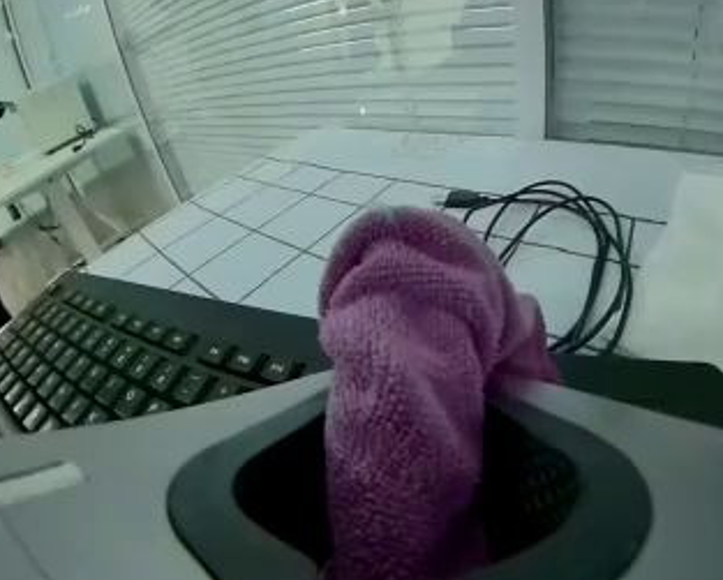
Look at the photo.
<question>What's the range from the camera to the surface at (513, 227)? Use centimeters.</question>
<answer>22.3</answer>
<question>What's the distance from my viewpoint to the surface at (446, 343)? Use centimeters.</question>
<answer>7.5</answer>
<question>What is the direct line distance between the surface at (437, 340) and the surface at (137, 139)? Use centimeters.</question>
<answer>137.8</answer>
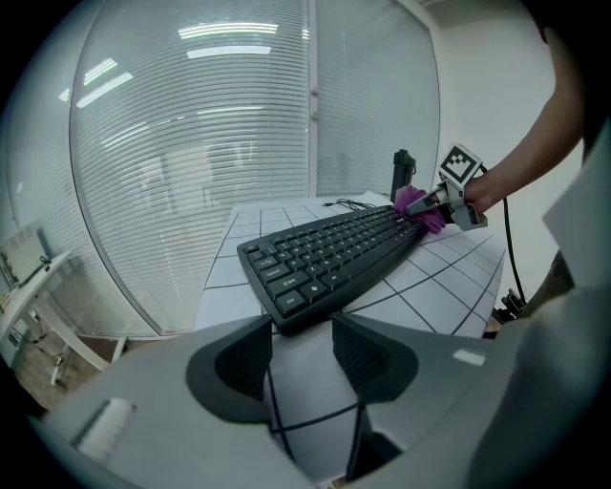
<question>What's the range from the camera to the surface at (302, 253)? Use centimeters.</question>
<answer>17.0</answer>
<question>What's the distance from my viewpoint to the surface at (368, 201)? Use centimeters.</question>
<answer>50.7</answer>
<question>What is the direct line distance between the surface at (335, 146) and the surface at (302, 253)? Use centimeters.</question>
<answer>61.0</answer>
